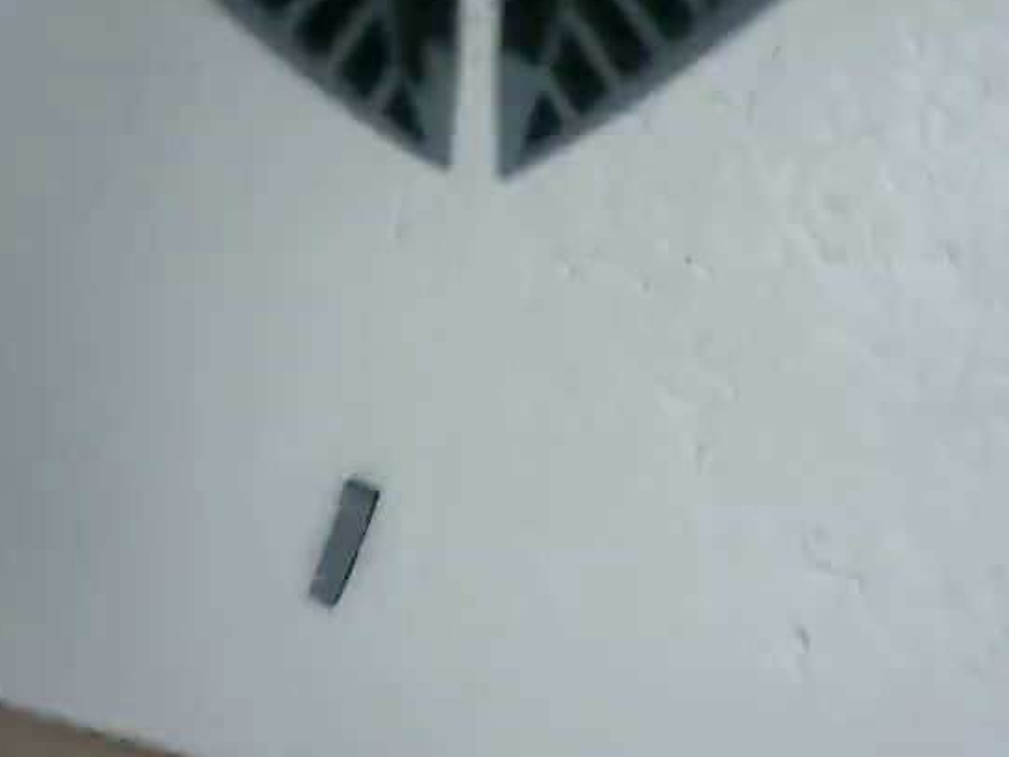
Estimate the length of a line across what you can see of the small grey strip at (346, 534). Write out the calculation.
Real size ≈ 4.7 cm
Edges: (323, 606), (365, 480)
Apparent size = √((365 - 323)² + (606 - 480)²) = 133 px
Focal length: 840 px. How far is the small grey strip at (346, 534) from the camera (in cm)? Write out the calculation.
Depth = focal length × real size / apparent size = 840 × 4.7 / 133 = 29.7 cm
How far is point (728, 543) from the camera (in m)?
0.313
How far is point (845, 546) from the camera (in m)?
0.313
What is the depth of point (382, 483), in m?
0.317
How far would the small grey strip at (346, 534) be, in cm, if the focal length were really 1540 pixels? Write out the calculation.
Depth = focal length × real size / apparent size = 1540 × 4.7 / 133 = 54.4 cm
